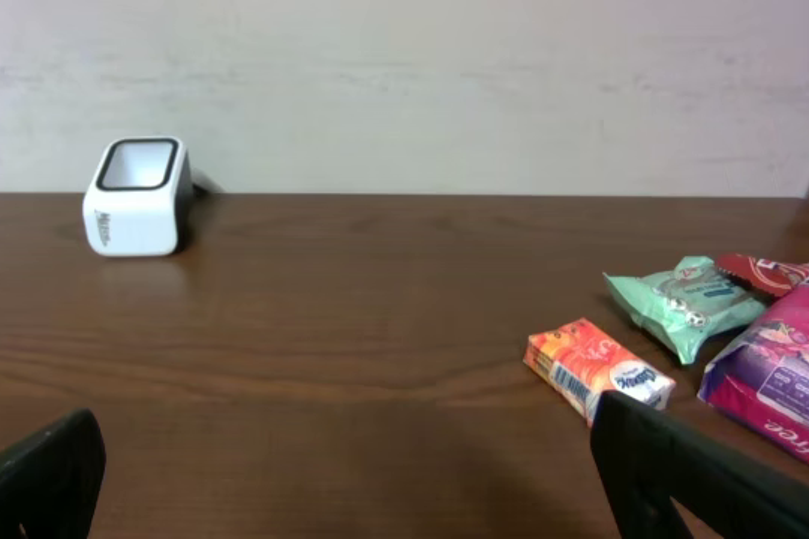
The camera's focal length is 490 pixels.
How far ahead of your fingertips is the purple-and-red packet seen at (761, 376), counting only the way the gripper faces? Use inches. 6.4 in
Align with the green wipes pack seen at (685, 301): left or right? Right
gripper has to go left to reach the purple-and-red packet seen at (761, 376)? No
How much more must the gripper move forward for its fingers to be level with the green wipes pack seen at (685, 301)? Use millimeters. 243 mm
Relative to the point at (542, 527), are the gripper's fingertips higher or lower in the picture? Higher
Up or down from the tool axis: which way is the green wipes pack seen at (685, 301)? Down
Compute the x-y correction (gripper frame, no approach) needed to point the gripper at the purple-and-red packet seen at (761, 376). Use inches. Right: 9.8 in and down: 4.1 in
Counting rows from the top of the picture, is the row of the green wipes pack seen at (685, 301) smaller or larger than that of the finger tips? Smaller
